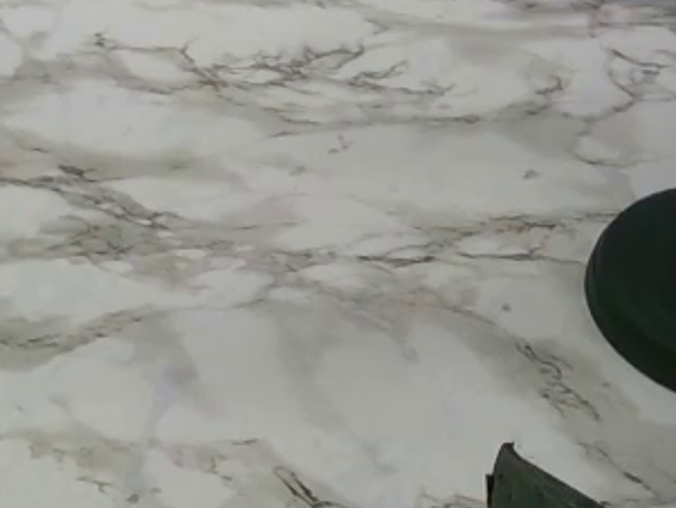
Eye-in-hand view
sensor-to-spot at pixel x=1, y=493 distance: 0.279 metres.
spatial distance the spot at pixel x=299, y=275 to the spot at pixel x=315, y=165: 0.073 metres.
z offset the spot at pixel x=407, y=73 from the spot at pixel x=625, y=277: 0.130 metres.
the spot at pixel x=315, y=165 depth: 0.411 metres.
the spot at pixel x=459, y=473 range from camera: 0.289 metres.
